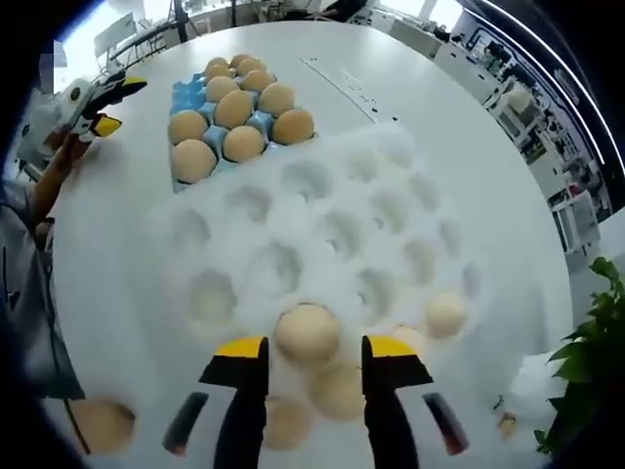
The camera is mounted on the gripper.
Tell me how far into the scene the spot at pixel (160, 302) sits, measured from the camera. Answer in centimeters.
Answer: 14.2
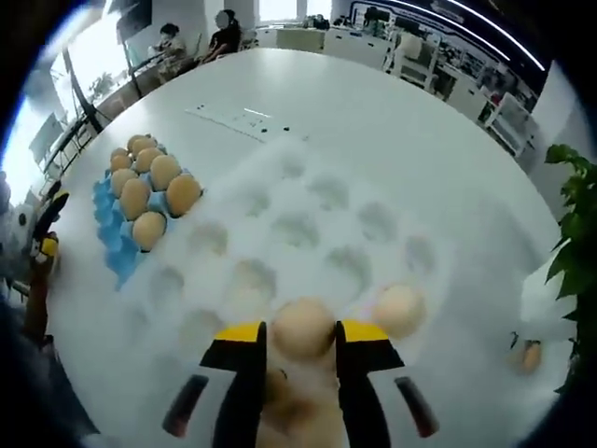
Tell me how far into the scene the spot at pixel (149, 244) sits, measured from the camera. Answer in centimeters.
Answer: 14.2
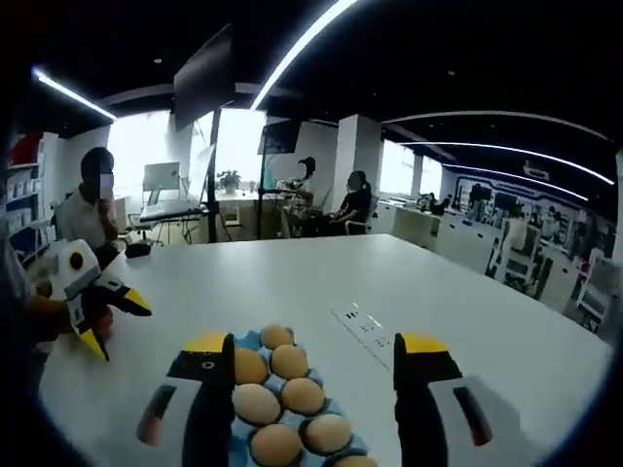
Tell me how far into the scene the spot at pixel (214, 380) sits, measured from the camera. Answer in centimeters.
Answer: 6.0
